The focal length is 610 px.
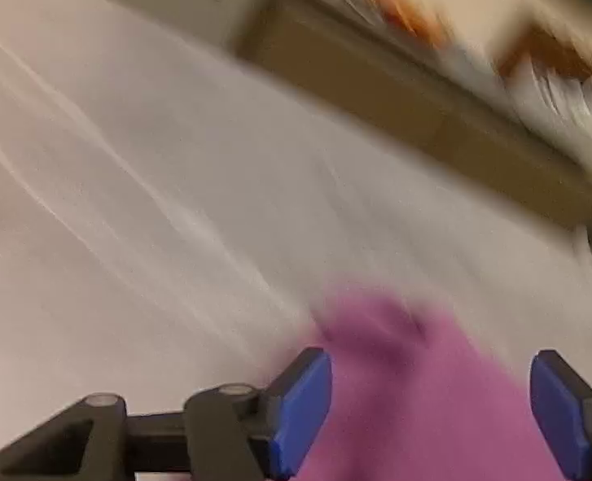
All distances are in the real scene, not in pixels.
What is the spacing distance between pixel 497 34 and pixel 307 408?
1.839 metres

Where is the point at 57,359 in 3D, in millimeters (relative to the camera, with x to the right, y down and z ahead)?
(-105, 50, 248)

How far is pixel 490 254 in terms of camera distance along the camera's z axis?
0.567m

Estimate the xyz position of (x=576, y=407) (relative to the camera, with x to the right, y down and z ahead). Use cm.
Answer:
(4.9, 3.1, 10.0)

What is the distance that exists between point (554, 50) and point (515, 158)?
1.482 ft

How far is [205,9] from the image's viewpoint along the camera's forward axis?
1395mm

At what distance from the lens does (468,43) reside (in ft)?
5.740

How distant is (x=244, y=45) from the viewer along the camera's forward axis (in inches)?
56.71

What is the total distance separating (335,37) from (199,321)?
1.204 meters

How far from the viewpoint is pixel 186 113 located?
47.9 centimetres

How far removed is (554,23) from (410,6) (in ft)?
1.722

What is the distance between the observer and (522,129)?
5.054ft

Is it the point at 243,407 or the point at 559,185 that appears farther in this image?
the point at 559,185

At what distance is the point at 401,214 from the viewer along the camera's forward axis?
0.534m

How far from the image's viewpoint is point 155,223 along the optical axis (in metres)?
0.354

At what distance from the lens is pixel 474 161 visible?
1.548 meters

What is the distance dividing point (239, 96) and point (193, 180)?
175 millimetres

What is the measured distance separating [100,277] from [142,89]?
221 mm

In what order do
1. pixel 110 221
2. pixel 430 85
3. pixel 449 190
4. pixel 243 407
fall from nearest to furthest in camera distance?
pixel 243 407, pixel 110 221, pixel 449 190, pixel 430 85

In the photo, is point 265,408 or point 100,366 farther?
point 100,366

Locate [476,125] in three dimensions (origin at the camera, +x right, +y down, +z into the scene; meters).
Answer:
(0.454, -0.294, 1.496)

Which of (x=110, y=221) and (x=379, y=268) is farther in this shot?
(x=379, y=268)

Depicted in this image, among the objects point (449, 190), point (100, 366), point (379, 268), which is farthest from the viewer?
point (449, 190)
